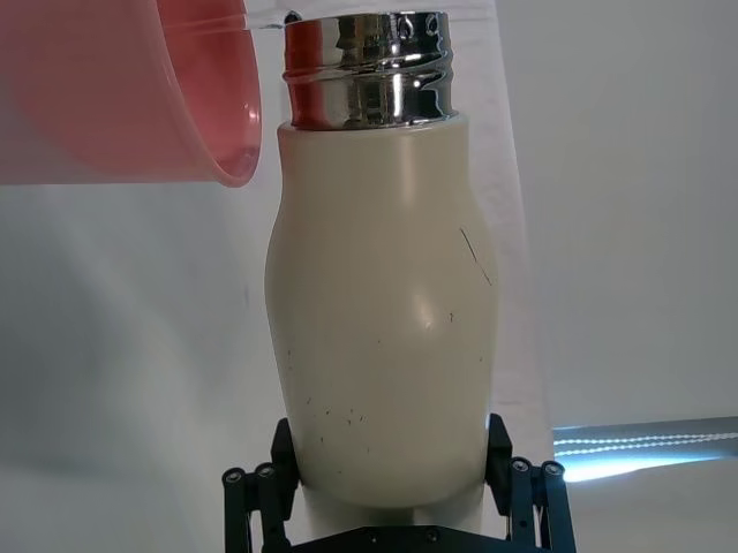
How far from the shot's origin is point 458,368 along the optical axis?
123 millimetres

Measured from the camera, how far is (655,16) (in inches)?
25.33

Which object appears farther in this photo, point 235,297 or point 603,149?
point 603,149

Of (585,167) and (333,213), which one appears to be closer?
(333,213)

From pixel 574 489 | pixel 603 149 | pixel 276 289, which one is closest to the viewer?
pixel 276 289

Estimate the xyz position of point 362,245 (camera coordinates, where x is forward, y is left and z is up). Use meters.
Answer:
(0.106, 0.002, 0.009)

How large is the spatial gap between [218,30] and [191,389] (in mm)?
193

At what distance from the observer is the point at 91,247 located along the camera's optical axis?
182 millimetres

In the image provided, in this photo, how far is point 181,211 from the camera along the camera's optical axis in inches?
10.56

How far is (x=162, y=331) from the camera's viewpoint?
0.759 feet

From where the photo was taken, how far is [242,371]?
0.347 metres

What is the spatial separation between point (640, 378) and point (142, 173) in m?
0.833

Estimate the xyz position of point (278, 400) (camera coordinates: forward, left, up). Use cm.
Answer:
(43.9, 9.1, -11.3)

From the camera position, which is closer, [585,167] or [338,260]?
[338,260]

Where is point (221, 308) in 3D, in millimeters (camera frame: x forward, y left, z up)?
(318, 106, -17)

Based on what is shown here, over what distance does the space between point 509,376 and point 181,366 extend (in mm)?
430

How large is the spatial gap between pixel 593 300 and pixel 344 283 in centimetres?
71.0

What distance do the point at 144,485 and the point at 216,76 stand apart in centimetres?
17.5

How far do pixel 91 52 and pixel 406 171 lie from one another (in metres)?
0.063

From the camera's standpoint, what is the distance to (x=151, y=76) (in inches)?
3.16

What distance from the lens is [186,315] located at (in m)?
0.260

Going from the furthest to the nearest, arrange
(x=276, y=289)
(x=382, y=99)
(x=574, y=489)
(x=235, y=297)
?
(x=574, y=489) > (x=235, y=297) > (x=276, y=289) > (x=382, y=99)

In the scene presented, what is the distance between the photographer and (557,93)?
663 mm
